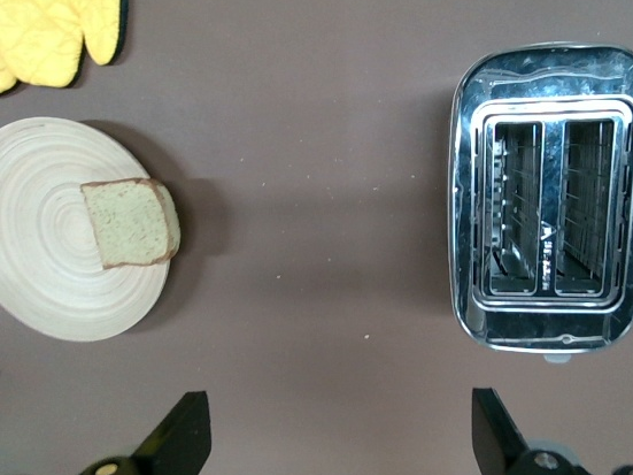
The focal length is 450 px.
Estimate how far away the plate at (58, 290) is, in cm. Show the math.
Actual span ≈ 29.8 cm
Edge pixels: (84, 125), (84, 341)
Span in the image = 341 - 125 = 216 px
Depth = focal length · actual span / span in the image = 450 · 29.8 / 216 = 62.1 cm
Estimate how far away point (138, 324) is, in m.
0.642
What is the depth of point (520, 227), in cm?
40.6
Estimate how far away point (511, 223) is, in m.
0.443
